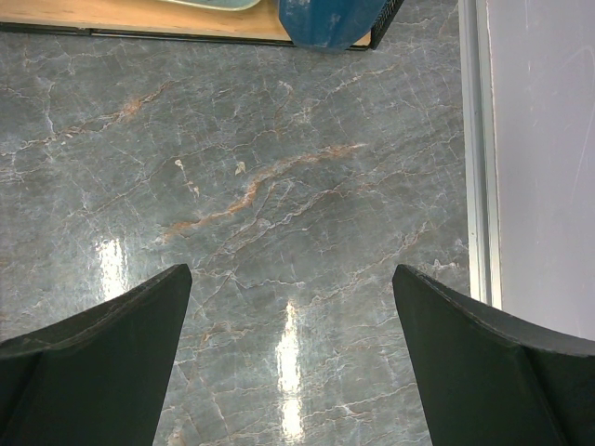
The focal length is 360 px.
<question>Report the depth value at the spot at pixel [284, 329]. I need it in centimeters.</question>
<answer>The range from the camera to the spot at pixel [284, 329] is 28.8 cm.</answer>
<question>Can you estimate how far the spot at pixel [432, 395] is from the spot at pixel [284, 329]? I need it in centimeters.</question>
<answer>Between the spot at pixel [284, 329] and the spot at pixel [432, 395], the distance is 18.7 cm.</answer>
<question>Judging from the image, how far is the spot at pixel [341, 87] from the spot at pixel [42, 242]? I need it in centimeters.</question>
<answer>The straight-line distance between the spot at pixel [341, 87] and the spot at pixel [42, 242] is 26.2 cm.</answer>
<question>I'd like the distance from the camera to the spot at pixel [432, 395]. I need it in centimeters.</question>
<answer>The z-distance from the camera to the spot at pixel [432, 395] is 11.0 cm.</answer>
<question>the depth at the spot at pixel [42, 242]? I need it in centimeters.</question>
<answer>The spot at pixel [42, 242] lies at roughly 27.5 cm from the camera.</answer>
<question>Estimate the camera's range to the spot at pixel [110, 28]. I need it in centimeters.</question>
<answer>Seen from the camera, the spot at pixel [110, 28] lies at a depth of 27.1 cm.</answer>
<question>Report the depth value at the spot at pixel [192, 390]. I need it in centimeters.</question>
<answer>The scene depth at the spot at pixel [192, 390] is 28.2 cm.</answer>
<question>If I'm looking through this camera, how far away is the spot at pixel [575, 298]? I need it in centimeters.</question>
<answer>By my estimate, the spot at pixel [575, 298] is 26.1 cm from the camera.</answer>
